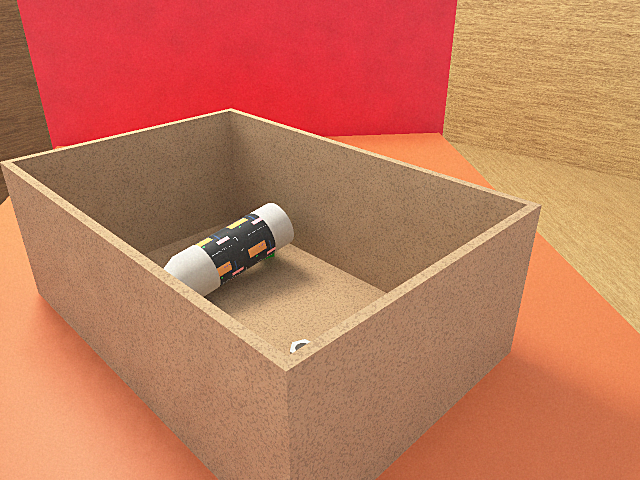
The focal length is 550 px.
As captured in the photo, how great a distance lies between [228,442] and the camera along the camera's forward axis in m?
0.51

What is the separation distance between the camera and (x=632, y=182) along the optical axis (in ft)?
12.22

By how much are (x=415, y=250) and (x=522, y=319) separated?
19.2cm

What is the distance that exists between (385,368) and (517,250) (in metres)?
0.24

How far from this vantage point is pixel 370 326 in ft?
1.48

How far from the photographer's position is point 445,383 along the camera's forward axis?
613 millimetres

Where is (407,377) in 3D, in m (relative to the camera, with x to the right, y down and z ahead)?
(0.086, 0.135, 0.536)

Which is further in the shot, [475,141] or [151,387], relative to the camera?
[475,141]

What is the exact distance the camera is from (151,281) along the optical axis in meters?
0.51

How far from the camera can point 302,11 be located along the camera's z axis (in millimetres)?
1403

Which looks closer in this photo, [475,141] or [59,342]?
[59,342]

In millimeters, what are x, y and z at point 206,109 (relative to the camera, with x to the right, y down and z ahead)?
(-311, -358, 1494)

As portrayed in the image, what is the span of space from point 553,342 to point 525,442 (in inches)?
7.80

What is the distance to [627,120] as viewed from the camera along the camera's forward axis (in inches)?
144.03

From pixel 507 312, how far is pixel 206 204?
59.1 cm

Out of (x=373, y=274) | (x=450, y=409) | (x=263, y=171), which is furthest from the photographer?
(x=263, y=171)

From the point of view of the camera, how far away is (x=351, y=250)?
88.7 cm

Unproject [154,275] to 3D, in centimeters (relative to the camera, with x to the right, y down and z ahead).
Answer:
(-15.2, 3.3, 50.1)

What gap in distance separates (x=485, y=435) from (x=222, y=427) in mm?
301

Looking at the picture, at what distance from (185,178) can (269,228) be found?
21.6 centimetres

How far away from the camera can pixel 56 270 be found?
742mm

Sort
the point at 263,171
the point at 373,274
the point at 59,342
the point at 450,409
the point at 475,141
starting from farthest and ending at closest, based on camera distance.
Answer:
the point at 475,141
the point at 263,171
the point at 373,274
the point at 59,342
the point at 450,409

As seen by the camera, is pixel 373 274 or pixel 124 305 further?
pixel 373 274
